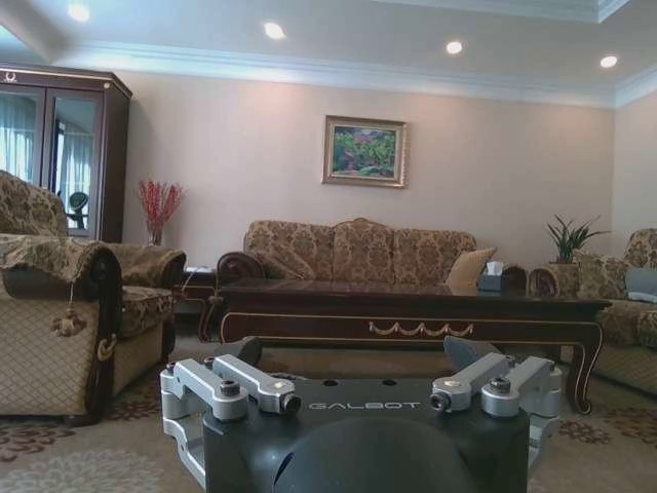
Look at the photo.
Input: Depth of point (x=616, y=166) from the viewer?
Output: In camera coordinates, point (x=616, y=166) has a depth of 416 centimetres.
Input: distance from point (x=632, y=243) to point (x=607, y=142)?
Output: A straight line from point (x=632, y=243) to point (x=607, y=142) would be 189 centimetres long.
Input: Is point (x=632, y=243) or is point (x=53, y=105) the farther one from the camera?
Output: Depth comparison of point (x=632, y=243) and point (x=53, y=105): the farther is point (x=53, y=105).
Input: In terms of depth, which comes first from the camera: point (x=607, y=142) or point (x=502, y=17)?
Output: In the depth comparison of point (x=607, y=142) and point (x=502, y=17), the closer one is point (x=502, y=17).
